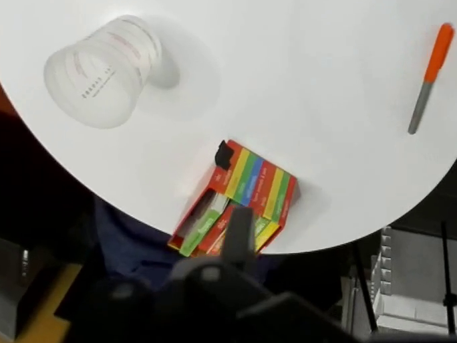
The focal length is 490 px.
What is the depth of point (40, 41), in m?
0.606
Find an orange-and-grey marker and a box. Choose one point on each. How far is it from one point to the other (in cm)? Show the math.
Orange-and-grey marker: pixel (445, 34), depth ≈ 50.9 cm
Box: pixel (246, 181), depth ≈ 61.5 cm
Gap across the image ≈ 26.6 cm
Depth gap = 61.5 - 50.9 = 10.6 cm
Total distance = sqrt(gap across the image^2 + depth gap^2) = sqrt(26.6^2 + 10.6^2) = 28.6 cm
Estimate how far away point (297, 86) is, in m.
0.582
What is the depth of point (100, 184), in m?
0.756
